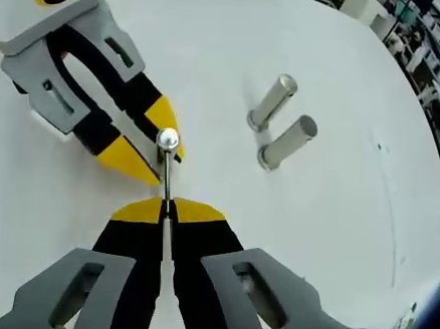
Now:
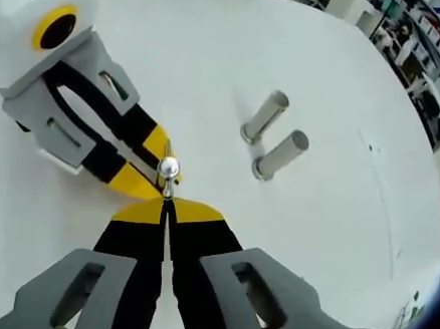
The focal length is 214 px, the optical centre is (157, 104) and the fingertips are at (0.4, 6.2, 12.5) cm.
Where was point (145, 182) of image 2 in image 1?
[140, 161]
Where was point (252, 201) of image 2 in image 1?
[256, 191]
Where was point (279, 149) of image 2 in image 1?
[286, 136]
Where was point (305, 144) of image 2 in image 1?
[313, 131]
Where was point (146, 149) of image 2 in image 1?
[147, 119]
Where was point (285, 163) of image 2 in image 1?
[292, 151]
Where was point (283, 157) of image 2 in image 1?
[290, 144]
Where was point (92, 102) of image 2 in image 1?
[95, 68]
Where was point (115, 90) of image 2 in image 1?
[120, 58]
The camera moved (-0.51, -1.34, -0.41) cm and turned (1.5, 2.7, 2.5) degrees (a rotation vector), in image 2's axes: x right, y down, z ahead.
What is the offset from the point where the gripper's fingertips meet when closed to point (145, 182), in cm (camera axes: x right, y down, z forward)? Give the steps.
Same point in image 1: (140, 161)
Lens distortion: too large to triangulate
Depth by eye ≈ 13.6 cm
Right of the camera ≈ -0.8 cm
Down from the camera ≈ 5.2 cm
Offset = (right, down, depth) - fingertips = (-0.8, 5.2, 13.6) - (0.4, 6.2, 12.5) = (-1.2, -1.0, 1.1) cm
Between the fingers? maybe
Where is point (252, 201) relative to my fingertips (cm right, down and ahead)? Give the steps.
Same point in image 1: (256, 191)
Lens distortion: too large to triangulate
Depth by eye ≈ 17.2 cm
Right of the camera ≈ 9.0 cm
Down from the camera ≈ 9.1 cm
Offset = (right, down, depth) - fingertips = (9.0, 9.1, 17.2) - (0.4, 6.2, 12.5) = (8.6, 2.9, 4.7) cm
Between the fingers? no
